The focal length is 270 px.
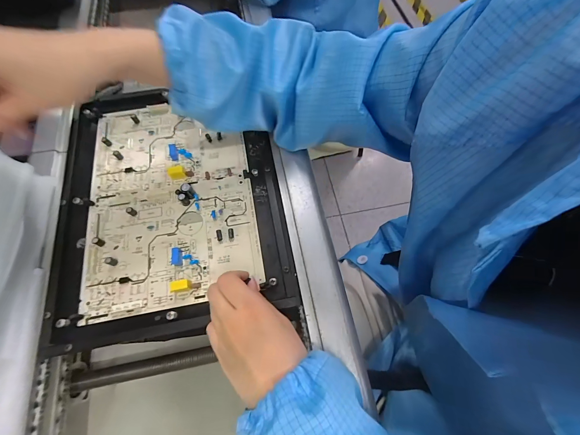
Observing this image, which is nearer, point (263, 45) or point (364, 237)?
point (263, 45)

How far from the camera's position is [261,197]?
337 mm

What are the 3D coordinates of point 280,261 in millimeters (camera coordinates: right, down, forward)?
(-11, 50, 305)

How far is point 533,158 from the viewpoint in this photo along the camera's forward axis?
175 mm

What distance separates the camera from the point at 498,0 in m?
0.160

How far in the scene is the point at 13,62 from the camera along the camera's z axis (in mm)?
199

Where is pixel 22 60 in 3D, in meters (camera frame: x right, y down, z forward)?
(-0.201, -0.118, 0.201)

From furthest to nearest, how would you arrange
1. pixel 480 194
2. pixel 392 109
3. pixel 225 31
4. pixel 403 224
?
pixel 403 224
pixel 225 31
pixel 392 109
pixel 480 194

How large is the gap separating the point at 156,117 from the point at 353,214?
2.767 feet

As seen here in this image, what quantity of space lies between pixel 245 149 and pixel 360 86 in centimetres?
17.7

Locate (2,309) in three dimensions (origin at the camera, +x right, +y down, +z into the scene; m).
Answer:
(-0.272, 0.087, 0.254)

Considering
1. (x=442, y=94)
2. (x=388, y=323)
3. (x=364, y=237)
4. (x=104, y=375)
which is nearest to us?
(x=442, y=94)

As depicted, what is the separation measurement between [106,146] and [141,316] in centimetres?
23.4

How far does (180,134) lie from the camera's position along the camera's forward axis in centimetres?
37.2

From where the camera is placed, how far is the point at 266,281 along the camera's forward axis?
29.4 centimetres

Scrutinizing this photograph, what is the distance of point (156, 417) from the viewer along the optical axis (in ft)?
1.087

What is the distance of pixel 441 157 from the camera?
20.3cm

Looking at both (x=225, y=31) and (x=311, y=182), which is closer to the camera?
(x=225, y=31)

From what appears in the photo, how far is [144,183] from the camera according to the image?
343 mm

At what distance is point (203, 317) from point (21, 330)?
171 millimetres

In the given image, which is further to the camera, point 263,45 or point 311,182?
point 311,182

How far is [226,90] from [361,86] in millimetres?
127

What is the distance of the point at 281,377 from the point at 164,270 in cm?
17.8
